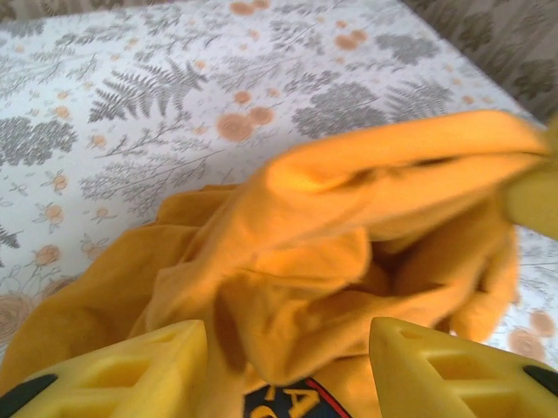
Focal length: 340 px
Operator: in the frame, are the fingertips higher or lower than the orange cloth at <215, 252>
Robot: lower
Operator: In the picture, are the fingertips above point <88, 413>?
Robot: yes
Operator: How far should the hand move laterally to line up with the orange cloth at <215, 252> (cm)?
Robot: 2.3 centimeters left
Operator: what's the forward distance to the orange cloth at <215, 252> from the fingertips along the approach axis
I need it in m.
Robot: 0.022 meters
